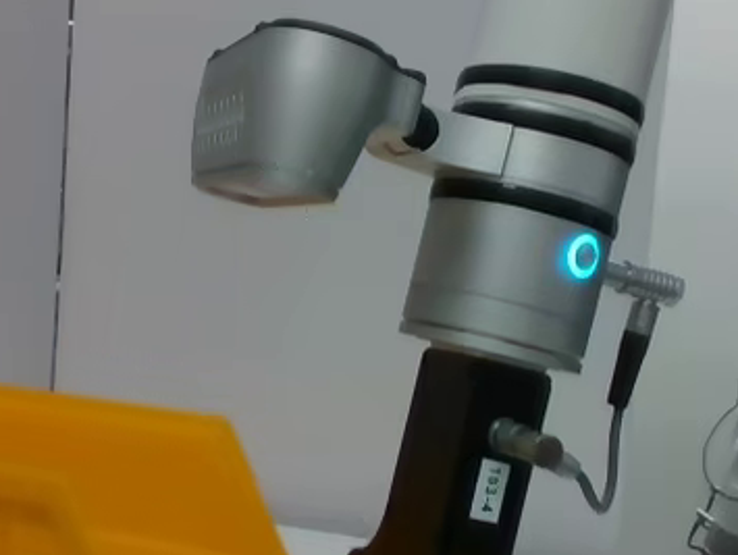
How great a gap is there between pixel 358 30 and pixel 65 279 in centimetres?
26.5

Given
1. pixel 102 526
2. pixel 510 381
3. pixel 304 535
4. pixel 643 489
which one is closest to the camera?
pixel 510 381

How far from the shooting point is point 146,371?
34.24 inches

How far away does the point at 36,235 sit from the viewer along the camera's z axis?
0.852 meters

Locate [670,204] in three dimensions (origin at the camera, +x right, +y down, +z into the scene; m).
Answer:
(0.593, -0.143, 2.541)

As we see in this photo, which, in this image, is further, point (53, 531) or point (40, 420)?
point (40, 420)

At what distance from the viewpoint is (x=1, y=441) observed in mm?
580

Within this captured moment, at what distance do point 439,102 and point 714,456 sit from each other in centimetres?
129.7

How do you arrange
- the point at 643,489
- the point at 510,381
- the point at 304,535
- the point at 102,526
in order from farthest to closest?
the point at 643,489, the point at 304,535, the point at 102,526, the point at 510,381

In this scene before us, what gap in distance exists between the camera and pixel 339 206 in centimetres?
84.0

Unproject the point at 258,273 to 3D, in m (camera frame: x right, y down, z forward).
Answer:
(-0.074, -0.003, 0.852)

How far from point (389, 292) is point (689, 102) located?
5.996 feet

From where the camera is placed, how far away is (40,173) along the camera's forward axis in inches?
33.40

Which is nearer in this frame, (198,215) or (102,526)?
(102,526)

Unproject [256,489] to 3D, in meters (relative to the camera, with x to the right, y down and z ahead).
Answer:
(-0.049, 0.092, 0.546)

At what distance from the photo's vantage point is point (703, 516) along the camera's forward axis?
6.697 ft

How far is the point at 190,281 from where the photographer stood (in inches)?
33.90

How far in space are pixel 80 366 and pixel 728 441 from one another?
1.324m

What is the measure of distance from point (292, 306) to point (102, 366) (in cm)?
14.3

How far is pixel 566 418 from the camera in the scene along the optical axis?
814 millimetres

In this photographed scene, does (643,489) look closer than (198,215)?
No

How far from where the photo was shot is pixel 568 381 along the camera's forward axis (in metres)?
0.813

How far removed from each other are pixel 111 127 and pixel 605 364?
1.205 feet
